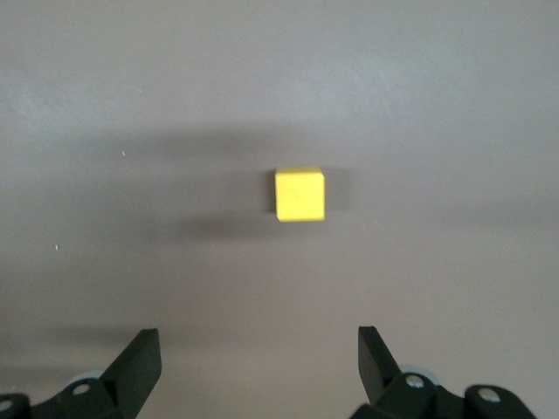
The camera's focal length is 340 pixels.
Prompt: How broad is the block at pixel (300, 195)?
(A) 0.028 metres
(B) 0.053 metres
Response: B

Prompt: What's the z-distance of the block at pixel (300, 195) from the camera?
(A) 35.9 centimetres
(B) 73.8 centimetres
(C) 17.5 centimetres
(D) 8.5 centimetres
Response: A

